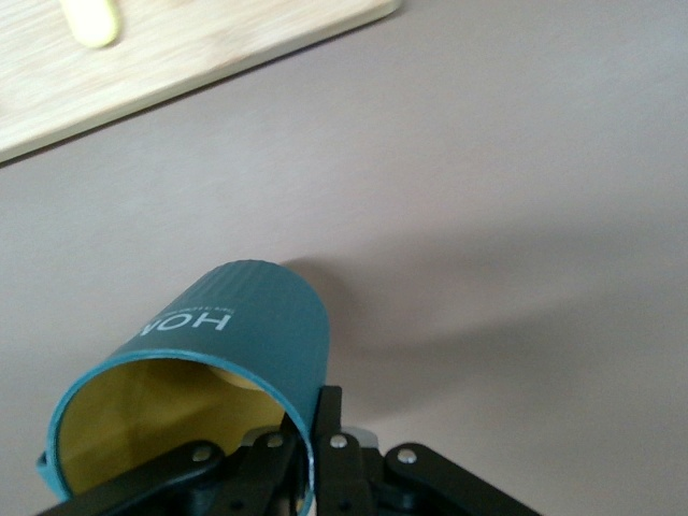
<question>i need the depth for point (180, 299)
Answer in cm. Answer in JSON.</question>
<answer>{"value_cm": 15.4}</answer>
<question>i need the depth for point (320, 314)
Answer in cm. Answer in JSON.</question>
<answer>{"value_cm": 18.6}</answer>
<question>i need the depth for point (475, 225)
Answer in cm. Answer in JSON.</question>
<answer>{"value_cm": 24.6}</answer>
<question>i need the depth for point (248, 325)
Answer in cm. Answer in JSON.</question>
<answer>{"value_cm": 13.5}</answer>
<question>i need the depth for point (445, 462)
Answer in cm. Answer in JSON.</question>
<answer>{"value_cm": 10.7}</answer>
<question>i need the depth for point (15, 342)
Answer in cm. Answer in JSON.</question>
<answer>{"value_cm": 26.4}</answer>
